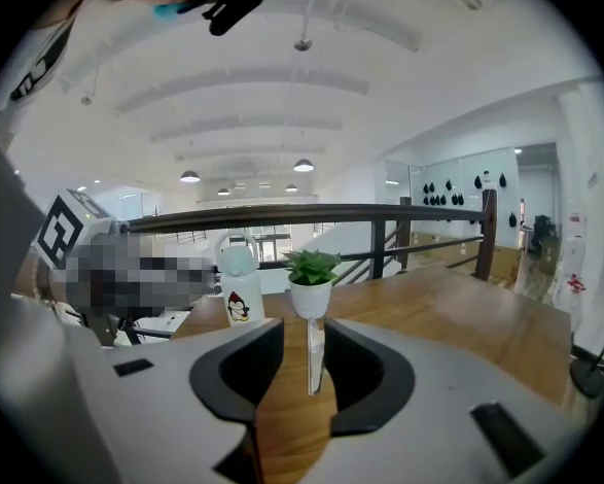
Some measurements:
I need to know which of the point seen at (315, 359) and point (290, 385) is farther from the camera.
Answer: the point seen at (315, 359)
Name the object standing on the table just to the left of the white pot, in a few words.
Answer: A pale bottle with a penguin picture
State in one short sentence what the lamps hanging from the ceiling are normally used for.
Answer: They are normally used to light up the room.
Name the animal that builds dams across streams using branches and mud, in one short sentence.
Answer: The beaver builds dams from branches and mud.
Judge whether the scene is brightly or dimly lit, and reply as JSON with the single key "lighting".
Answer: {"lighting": "bright"}
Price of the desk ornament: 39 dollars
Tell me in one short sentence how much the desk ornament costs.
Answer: The desk ornament costs 39 dollars.
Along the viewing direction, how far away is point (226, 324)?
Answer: 33 centimetres
